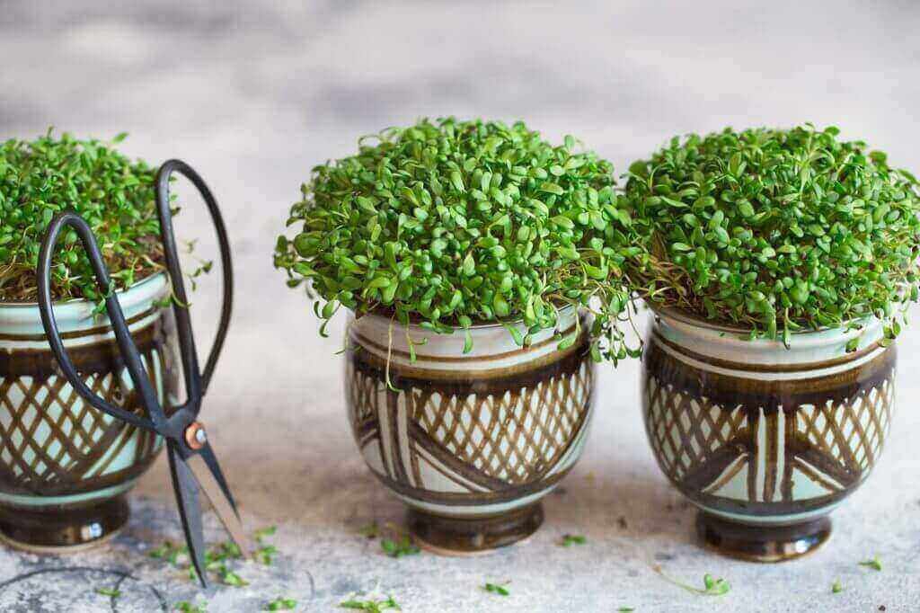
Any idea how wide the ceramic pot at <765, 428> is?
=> 9.4 centimeters
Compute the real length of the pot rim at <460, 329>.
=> 8.8 centimeters
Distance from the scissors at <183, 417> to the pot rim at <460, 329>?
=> 12.2 centimeters
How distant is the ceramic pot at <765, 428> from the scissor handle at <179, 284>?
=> 23.5 centimeters
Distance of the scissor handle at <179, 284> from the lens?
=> 74.3 centimeters
